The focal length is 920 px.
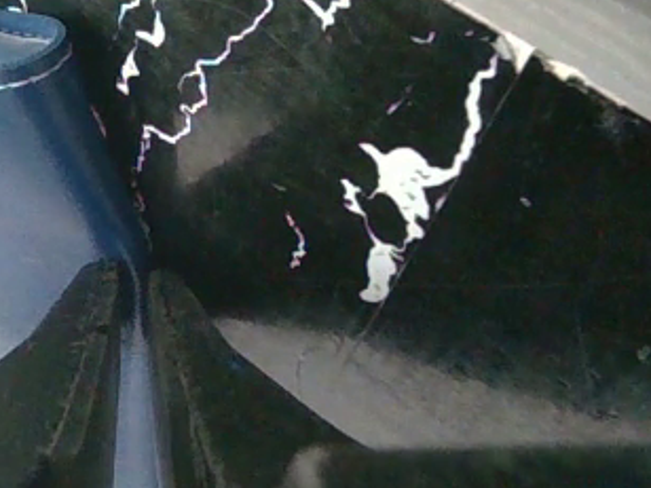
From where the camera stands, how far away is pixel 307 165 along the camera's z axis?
0.369 ft

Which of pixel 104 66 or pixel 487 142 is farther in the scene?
pixel 104 66

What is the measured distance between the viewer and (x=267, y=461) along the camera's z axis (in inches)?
2.94

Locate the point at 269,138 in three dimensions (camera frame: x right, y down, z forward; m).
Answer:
(-0.007, -0.013, 0.114)

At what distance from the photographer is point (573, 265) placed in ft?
0.323

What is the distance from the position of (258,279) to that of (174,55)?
0.115 ft

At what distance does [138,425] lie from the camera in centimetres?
16.2

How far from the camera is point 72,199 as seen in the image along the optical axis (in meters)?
0.132

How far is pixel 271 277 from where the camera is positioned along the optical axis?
13.0cm

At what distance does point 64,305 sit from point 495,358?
0.177 ft

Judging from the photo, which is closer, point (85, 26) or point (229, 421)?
point (229, 421)

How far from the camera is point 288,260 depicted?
0.411 feet

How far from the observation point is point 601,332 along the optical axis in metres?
0.101

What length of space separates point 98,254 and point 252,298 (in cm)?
2.5

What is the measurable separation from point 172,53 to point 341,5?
0.029 m

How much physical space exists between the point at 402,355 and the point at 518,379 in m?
0.016

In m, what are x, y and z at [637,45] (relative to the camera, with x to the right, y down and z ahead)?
(0.027, -0.018, 0.086)

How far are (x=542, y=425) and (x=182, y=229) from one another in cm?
5.6

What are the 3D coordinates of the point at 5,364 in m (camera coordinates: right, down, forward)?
(-0.035, 0.013, 0.096)

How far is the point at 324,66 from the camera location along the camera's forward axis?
10.1cm
